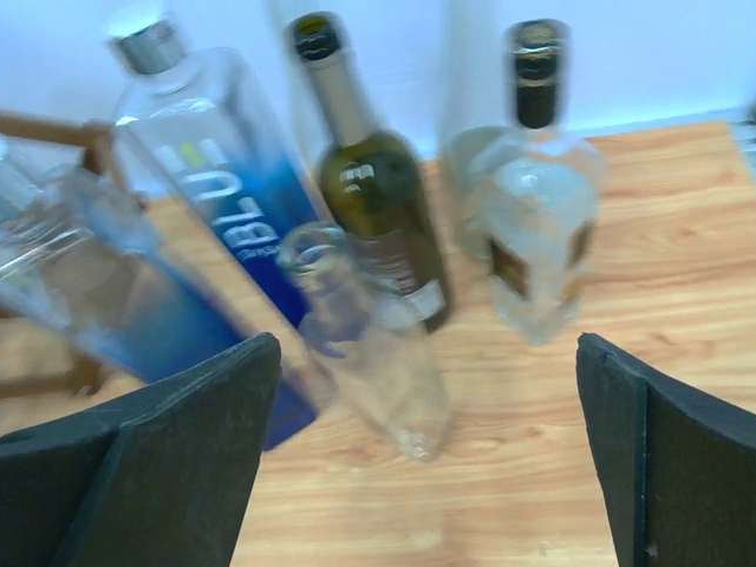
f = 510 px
The blue bottle at (78, 271) is positioned to the gripper's left.
The fingertips would come level with the blue bottle at (78, 271) after a forward move of 73 millimeters.
